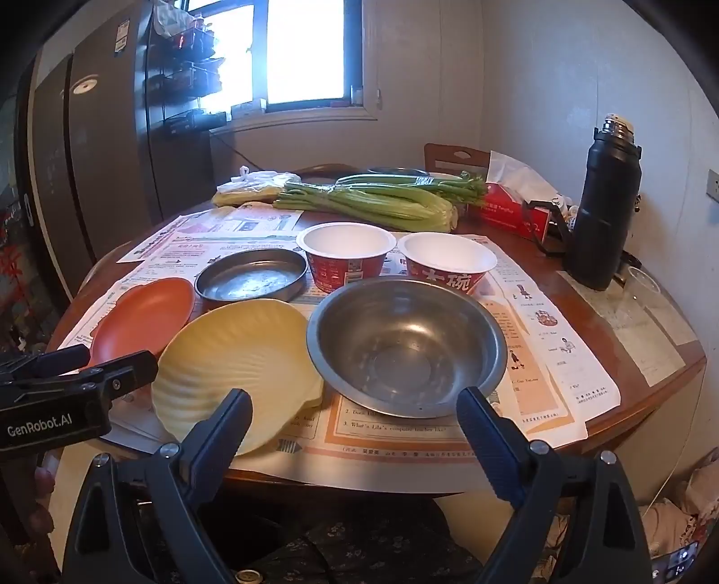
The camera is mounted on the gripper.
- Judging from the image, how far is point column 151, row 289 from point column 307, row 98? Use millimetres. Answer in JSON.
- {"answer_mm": 1500}
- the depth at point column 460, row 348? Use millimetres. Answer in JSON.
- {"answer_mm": 219}
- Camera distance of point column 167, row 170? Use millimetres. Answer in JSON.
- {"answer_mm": 836}
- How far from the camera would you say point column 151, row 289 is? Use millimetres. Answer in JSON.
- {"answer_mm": 275}
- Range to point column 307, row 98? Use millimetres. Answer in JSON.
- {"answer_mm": 1187}
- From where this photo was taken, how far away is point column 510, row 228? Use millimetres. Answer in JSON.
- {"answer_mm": 485}
